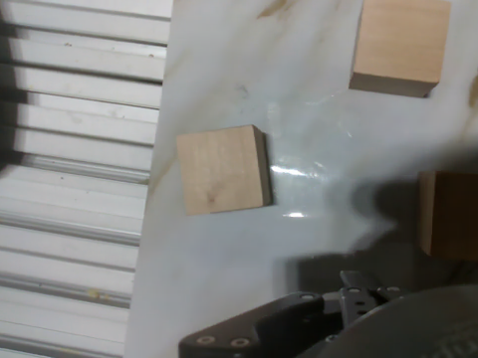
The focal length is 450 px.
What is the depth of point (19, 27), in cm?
33.2
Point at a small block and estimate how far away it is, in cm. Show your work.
Location: (403, 25)
Endpoints: (357, 39), (445, 51)
Size in pixels = √((445 - 357)² + (51 - 39)²) = 89 px
Actual size ≈ 5.1 cm
Depth = focal length × actual size / size in pixels = 450 × 5.1 / 89 = 25.8 cm
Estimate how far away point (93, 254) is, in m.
0.326
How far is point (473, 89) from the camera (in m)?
0.307
